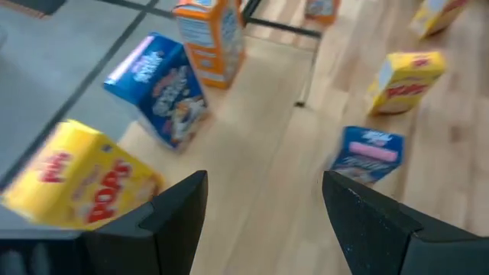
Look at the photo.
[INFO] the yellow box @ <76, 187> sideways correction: 13.6 cm to the left
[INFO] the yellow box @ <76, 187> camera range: 18.2 cm
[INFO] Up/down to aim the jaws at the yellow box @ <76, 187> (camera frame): Down
